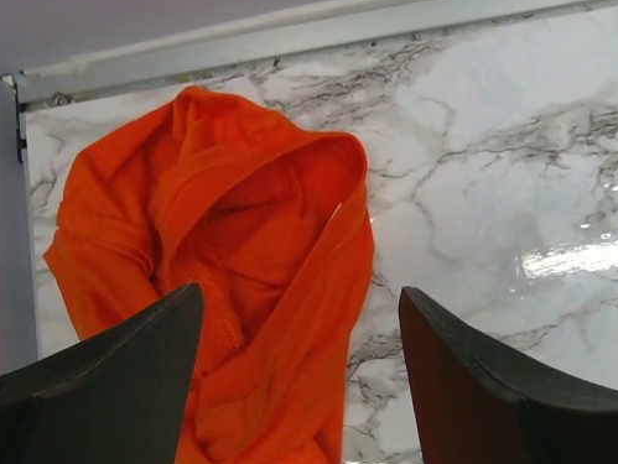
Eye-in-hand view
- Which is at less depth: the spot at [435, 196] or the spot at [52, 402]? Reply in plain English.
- The spot at [52, 402] is nearer.
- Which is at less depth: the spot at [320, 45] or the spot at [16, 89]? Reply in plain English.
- The spot at [320, 45] is nearer.
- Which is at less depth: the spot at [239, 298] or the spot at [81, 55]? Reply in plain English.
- The spot at [239, 298] is nearer.
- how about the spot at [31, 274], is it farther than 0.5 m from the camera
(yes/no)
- No
